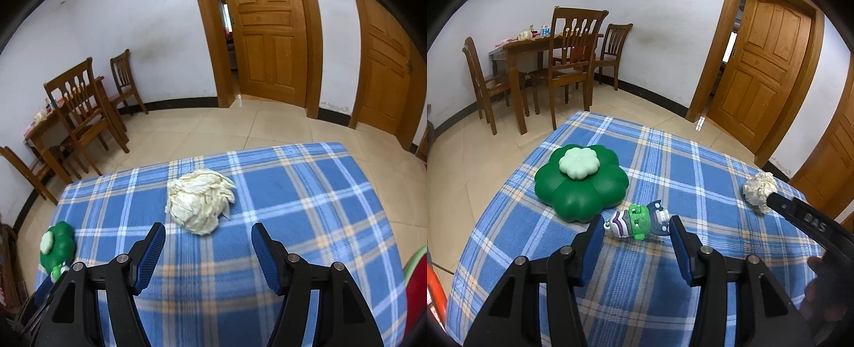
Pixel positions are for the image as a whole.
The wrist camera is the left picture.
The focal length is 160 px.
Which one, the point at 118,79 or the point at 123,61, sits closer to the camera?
the point at 123,61

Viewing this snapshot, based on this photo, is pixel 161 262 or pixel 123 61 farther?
pixel 123 61

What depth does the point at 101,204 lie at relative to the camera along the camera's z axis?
215 mm

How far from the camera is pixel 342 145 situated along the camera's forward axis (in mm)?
205

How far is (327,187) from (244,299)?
15.7 cm

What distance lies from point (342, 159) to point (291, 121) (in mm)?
1263

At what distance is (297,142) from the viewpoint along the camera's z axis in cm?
105.0

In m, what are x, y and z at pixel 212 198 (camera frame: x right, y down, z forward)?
(0.002, 0.014, 0.147)

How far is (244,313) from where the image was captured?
0.103 meters

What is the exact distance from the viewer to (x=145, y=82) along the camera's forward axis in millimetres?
1580

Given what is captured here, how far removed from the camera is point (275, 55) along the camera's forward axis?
115.0 centimetres

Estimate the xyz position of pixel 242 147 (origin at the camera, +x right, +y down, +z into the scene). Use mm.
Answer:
(223, -239, 1108)

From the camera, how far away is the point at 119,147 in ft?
4.840

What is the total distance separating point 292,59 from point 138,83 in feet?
5.668

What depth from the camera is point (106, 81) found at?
165.5 centimetres

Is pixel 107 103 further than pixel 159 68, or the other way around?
pixel 159 68

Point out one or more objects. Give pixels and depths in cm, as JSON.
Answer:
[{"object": "table", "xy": [294, 187], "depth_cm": 17.6}]

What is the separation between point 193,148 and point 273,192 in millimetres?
1072
